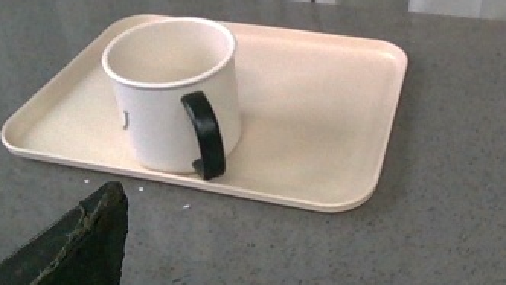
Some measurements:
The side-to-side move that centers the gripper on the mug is 13.8 cm to the left.
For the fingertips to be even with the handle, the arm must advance 25.5 cm.
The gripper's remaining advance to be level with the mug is 34.2 cm.
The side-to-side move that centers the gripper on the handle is 9.5 cm to the left.
